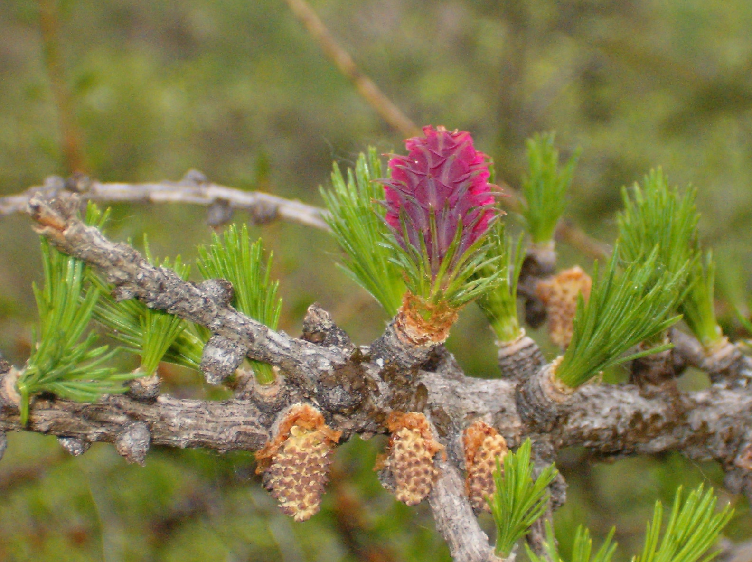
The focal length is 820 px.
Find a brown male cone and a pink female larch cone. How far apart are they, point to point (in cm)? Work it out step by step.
Brown male cone: pixel (298, 461), depth ≈ 7.2 cm
Pink female larch cone: pixel (440, 193), depth ≈ 7.0 cm
Offset in the image plane ≈ 2.7 cm
Depth offset = 7.2 - 7.0 = 0.2 cm
Distance = √(offset in the image plane² + depth offset²) = √(2.7² + 0.2²) = 2.7 cm
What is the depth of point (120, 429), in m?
0.070
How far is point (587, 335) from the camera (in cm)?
7.7
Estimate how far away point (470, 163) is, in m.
0.070
